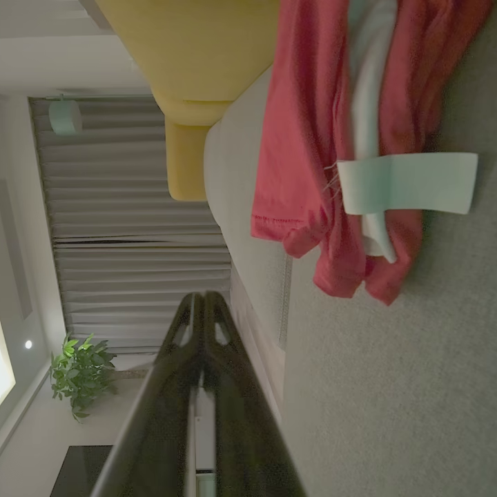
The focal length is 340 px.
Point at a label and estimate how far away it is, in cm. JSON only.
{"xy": [406, 182], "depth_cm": 15.1}
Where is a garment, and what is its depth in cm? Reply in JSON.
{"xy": [304, 139], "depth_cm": 17.0}
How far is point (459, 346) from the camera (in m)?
0.147
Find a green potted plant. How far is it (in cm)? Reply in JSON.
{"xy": [81, 373], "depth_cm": 345.4}
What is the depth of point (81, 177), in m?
3.625
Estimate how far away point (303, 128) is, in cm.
16.8
